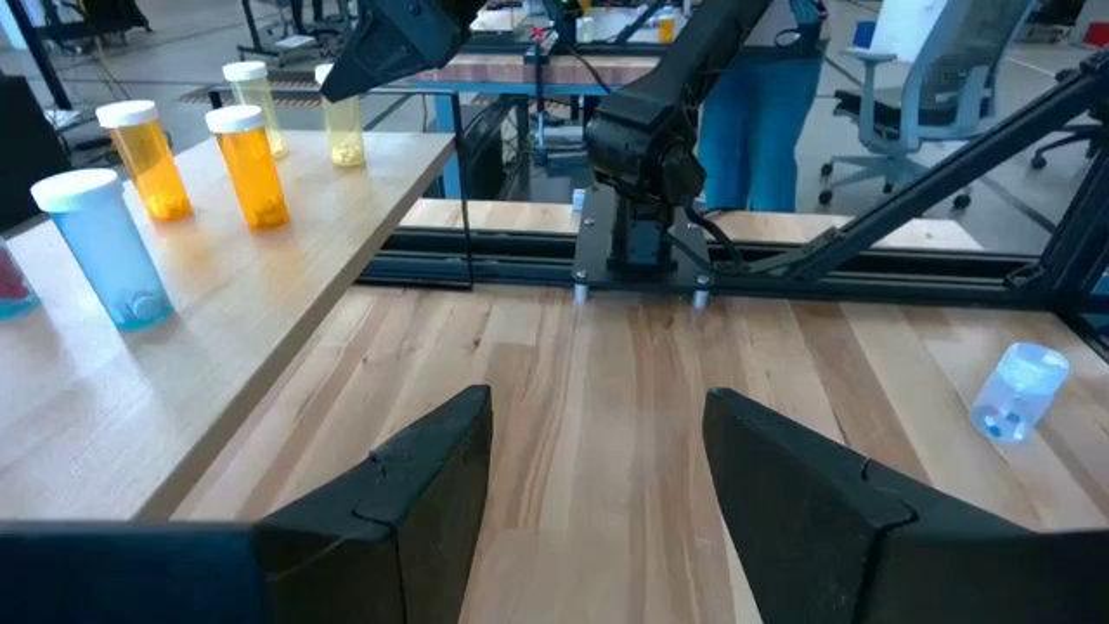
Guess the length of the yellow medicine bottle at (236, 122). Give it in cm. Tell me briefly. It comes to about 6.3 cm.
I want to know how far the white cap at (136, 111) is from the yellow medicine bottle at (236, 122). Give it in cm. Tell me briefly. Somewhere around 6.2 cm.
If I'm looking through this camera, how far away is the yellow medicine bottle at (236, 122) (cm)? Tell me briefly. Roughly 27.8 cm from the viewpoint.
